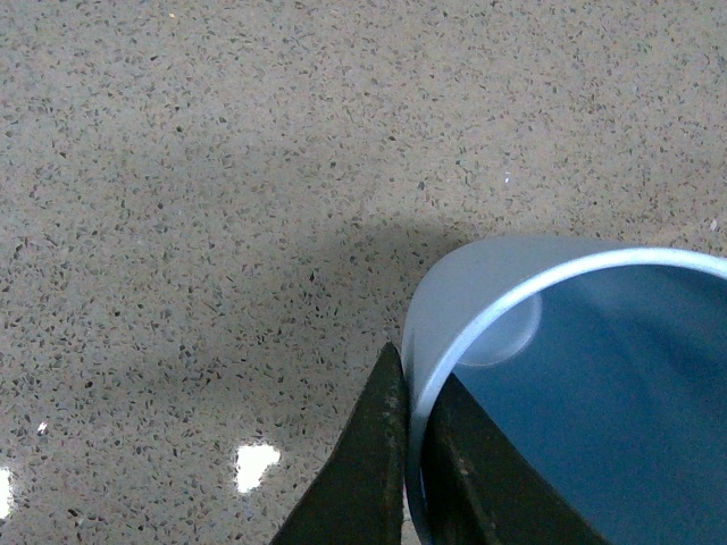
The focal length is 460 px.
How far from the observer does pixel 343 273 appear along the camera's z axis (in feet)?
0.621

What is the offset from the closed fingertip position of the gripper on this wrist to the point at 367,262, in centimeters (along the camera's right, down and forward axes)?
(-0.8, -2.5, 8.9)

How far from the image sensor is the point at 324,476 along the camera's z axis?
6.5 cm

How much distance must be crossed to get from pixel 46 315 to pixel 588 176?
0.782ft

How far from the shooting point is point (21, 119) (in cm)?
18.1

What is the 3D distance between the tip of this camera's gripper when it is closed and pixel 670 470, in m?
0.072

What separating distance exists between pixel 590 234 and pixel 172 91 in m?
0.195

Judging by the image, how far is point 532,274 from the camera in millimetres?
72

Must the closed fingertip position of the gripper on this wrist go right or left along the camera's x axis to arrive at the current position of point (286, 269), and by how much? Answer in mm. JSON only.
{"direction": "left", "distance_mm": 41}

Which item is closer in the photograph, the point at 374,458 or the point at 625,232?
the point at 374,458

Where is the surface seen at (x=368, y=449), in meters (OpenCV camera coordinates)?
(0.001, 0.026, 0.068)

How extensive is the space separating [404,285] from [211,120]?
0.353 feet

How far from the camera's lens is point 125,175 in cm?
18.3

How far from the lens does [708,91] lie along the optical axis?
0.228 m

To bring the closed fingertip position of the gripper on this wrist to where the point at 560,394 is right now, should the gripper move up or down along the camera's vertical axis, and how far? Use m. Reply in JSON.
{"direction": "down", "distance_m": 0.019}

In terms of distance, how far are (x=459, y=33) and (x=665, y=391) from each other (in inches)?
7.03

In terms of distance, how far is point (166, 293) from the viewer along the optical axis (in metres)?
0.178

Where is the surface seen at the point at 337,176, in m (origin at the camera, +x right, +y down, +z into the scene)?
(-0.011, -0.044, 0.195)

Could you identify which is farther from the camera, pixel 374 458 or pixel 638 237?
pixel 638 237

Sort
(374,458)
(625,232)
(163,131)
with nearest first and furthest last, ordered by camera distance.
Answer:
(374,458) < (163,131) < (625,232)

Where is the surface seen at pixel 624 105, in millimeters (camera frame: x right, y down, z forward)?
(128, -85, 220)

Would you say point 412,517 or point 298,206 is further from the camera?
point 298,206

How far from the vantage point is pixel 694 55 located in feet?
0.755

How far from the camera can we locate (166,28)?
195 mm

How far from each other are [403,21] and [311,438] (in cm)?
19.1

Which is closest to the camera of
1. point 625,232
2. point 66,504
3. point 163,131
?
point 66,504

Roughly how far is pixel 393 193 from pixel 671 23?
0.580 feet
